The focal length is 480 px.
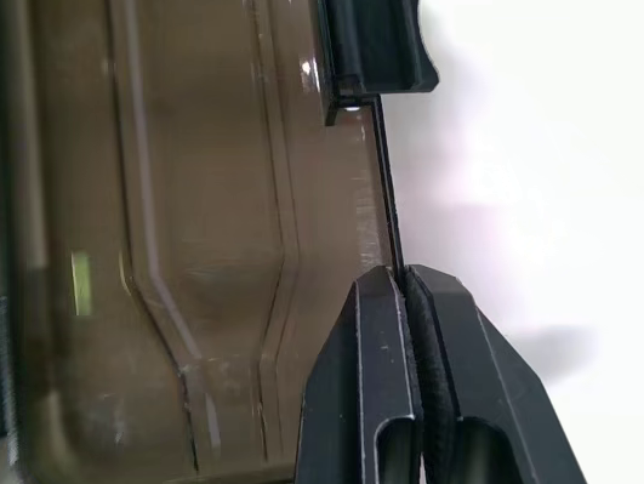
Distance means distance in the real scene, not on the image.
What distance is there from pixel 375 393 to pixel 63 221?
0.309 ft

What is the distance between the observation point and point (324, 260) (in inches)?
4.69

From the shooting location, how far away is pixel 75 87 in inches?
4.86

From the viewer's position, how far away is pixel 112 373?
114 millimetres

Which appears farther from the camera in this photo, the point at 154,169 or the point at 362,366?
the point at 154,169

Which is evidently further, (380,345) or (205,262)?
(205,262)

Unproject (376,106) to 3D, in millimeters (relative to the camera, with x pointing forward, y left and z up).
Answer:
(118, -13, 33)

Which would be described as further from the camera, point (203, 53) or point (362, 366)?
point (203, 53)

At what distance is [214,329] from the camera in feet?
0.383

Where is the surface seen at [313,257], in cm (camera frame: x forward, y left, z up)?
(11.9, 0.2, -0.4)

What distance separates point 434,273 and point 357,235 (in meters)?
0.031

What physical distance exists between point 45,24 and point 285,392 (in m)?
0.111

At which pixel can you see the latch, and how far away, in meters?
[374, 28], 0.115 meters

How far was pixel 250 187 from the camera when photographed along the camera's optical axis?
0.120 metres

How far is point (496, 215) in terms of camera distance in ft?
0.503

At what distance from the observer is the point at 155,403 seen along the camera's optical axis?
113 mm

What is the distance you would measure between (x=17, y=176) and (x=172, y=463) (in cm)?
7.9

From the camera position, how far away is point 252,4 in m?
0.129
